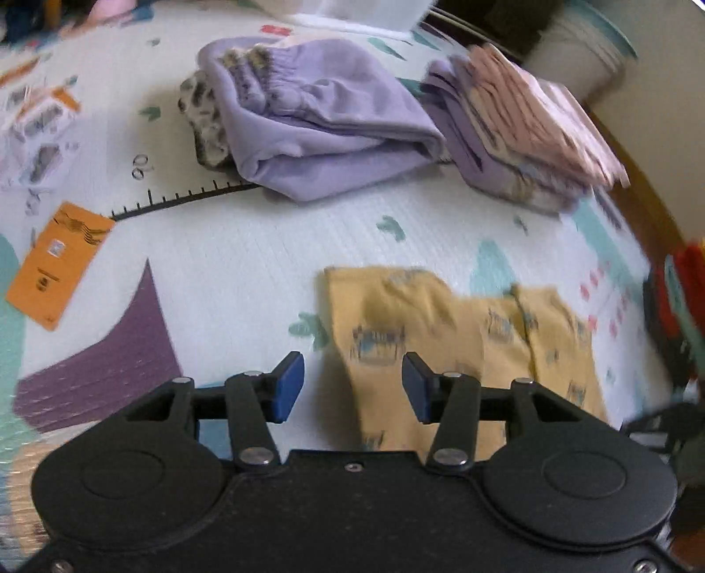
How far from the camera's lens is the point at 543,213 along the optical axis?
39.6cm

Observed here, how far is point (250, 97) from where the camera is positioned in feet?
0.609

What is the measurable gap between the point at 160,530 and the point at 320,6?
0.673 meters

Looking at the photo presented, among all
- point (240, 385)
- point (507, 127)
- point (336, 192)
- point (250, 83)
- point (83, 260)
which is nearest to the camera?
point (240, 385)

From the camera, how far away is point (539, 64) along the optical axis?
2.826 feet

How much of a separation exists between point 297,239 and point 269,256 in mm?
25

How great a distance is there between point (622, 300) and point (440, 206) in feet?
1.245

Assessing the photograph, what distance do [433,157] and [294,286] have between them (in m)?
0.179

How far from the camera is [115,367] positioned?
0.462ft

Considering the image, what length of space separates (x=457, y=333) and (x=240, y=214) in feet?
0.557

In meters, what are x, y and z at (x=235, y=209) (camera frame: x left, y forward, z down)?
(0.083, 0.217, -0.054)

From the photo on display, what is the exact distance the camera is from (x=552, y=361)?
0.832ft

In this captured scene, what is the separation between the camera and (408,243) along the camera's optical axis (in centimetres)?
26.1

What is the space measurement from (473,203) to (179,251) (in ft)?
0.934

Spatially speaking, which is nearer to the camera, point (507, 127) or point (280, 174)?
point (280, 174)

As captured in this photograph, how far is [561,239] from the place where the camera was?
1.260ft

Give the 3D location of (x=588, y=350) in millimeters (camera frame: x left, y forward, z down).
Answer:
(-238, 266, 66)

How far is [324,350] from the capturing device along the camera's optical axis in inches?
7.60

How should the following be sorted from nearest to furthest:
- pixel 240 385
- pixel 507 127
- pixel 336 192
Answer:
pixel 240 385
pixel 336 192
pixel 507 127

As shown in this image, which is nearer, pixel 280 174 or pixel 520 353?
pixel 280 174

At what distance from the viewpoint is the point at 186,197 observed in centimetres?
20.6

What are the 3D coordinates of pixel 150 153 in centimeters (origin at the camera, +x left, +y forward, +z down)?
(16.3, 21.1, -10.6)

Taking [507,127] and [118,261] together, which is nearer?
[118,261]
